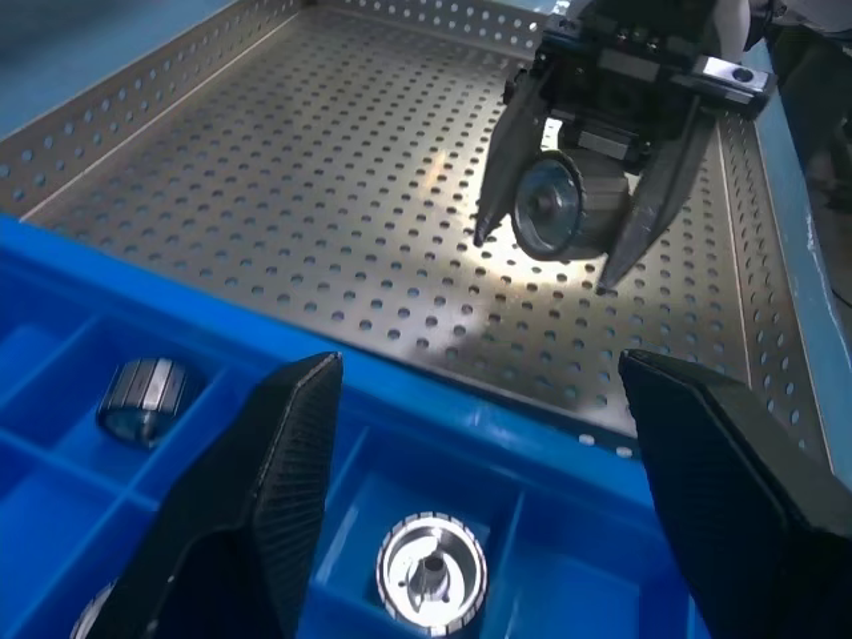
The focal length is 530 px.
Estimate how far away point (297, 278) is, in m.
0.28
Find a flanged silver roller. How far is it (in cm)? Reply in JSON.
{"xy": [430, 565], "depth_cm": 16.8}
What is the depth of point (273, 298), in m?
0.27
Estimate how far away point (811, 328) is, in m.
0.28
